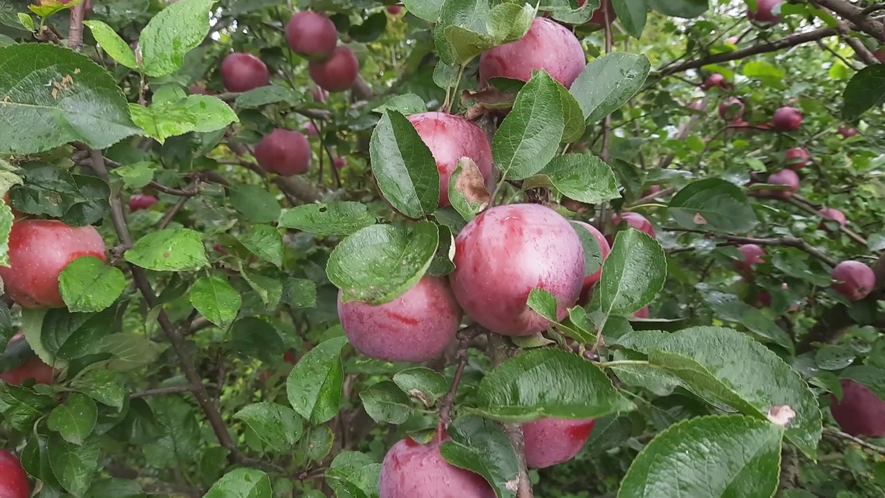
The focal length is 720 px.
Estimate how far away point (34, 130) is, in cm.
41.5
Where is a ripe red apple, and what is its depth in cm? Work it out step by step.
Pixel: (516, 265)
Opposite edges: (461, 306), (571, 225)
Apparent size = √((571 - 461)² + (306 - 225)²) = 137 px
Actual size ≈ 7.6 cm
Distance = focal length × actual size / apparent size = 720 × 7.6 / 137 = 39.9 cm
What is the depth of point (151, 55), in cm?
49.7
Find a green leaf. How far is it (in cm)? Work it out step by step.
Pixel: (547, 388)
Opposite edges: (480, 388), (632, 404)
Apparent size = √((632 - 480)² + (404 - 388)²) = 153 px
Actual size ≈ 7.7 cm
Distance = focal length × actual size / apparent size = 720 × 7.7 / 153 = 36.2 cm
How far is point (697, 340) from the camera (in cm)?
37.8
